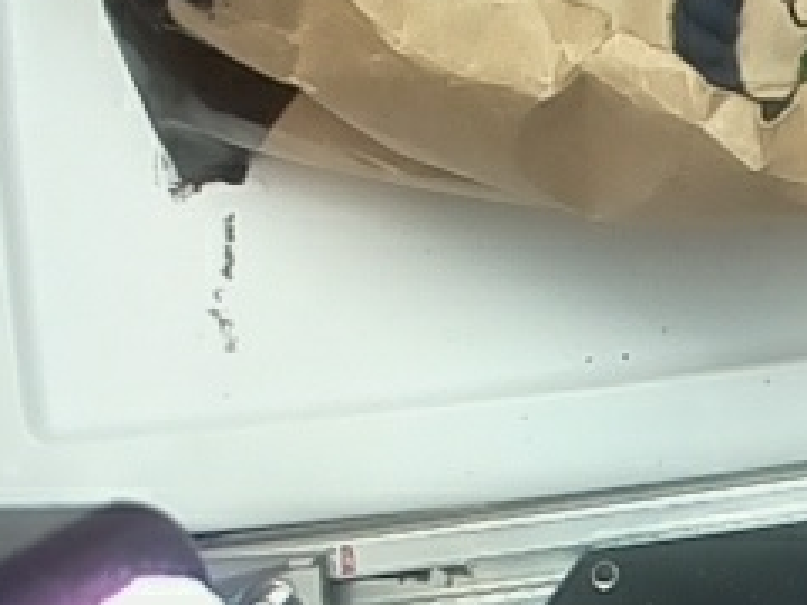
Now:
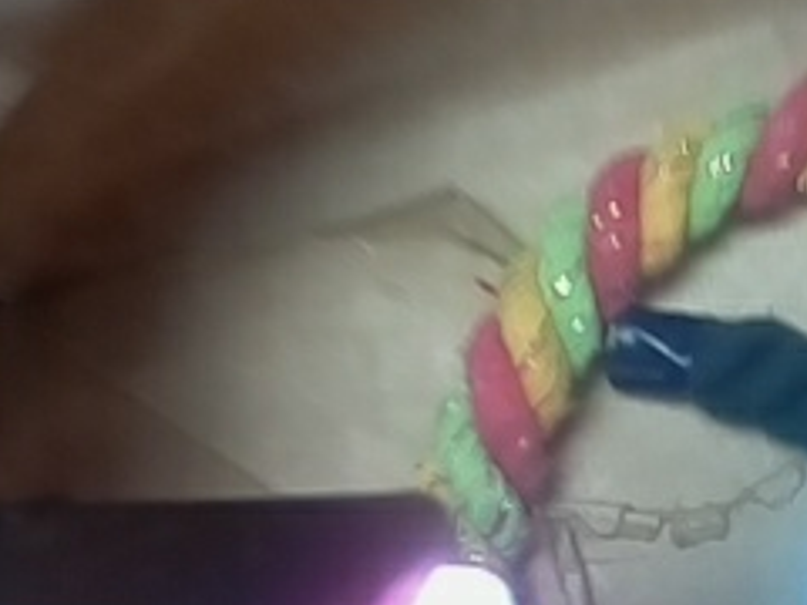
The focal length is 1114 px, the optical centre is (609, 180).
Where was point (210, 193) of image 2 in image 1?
out of view
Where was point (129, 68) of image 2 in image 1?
out of view
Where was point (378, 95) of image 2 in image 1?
out of view
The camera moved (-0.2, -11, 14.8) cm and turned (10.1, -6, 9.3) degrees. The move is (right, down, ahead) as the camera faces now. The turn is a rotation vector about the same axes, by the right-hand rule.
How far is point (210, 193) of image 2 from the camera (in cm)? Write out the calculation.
In image 1: out of view, so can't triangulate
Depth: about 19.7 cm
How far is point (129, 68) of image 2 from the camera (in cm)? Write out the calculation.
In image 1: out of view, so can't triangulate
Depth: about 17.1 cm
